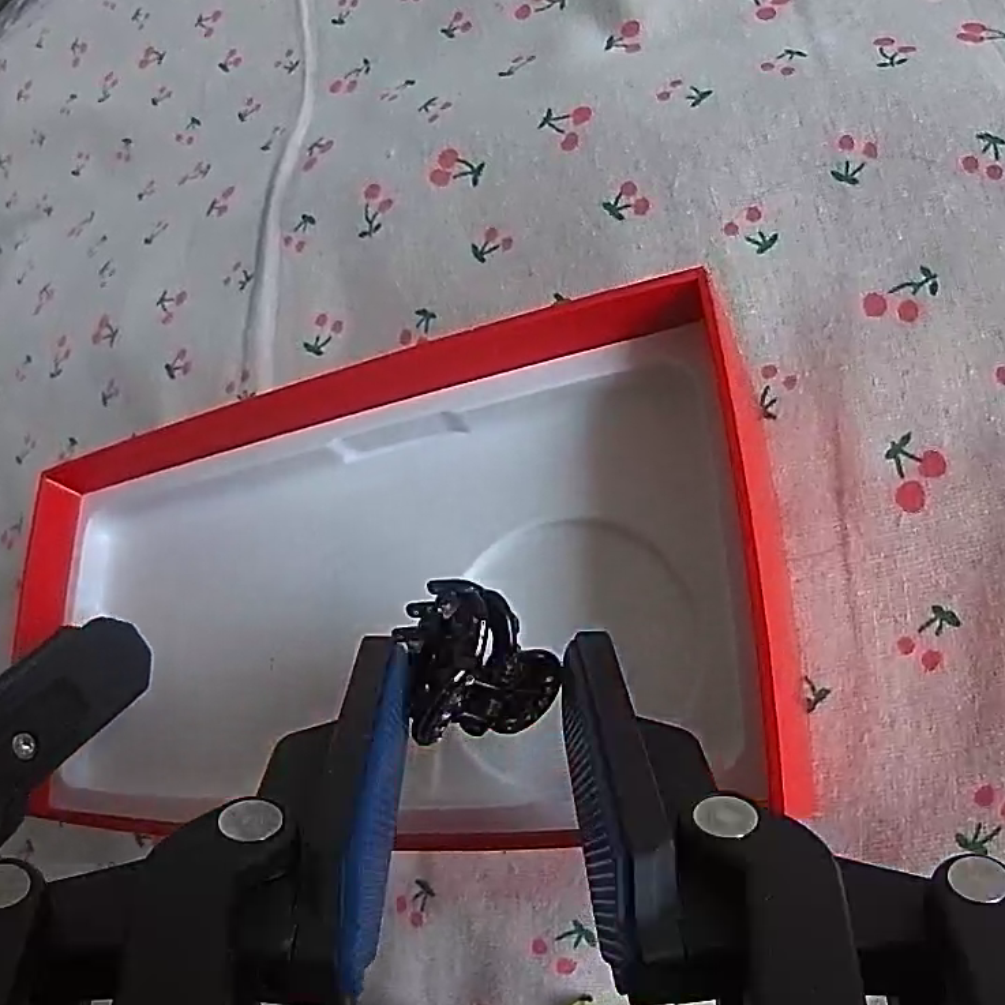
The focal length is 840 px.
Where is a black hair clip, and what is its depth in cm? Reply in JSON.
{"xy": [472, 678], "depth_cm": 11.9}
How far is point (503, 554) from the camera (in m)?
0.160
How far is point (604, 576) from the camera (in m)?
0.150
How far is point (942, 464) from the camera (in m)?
0.155
